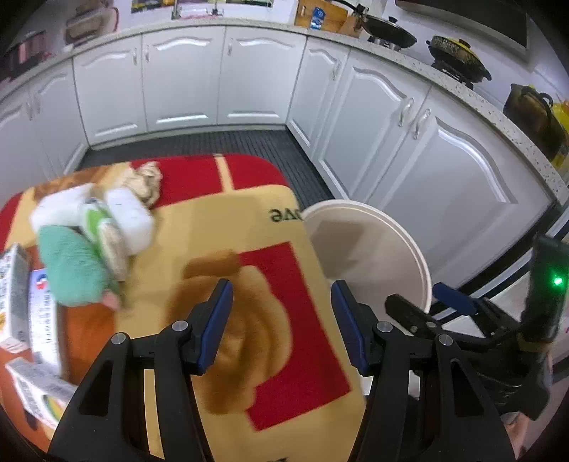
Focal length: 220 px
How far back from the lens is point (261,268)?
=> That's 20.1 cm.
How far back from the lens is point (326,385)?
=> That's 14.4 cm.
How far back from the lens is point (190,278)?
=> That's 18.0 cm.
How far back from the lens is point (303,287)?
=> That's 19.8 cm.
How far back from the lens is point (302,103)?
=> That's 113.0 cm.
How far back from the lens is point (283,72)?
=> That's 105.9 cm.
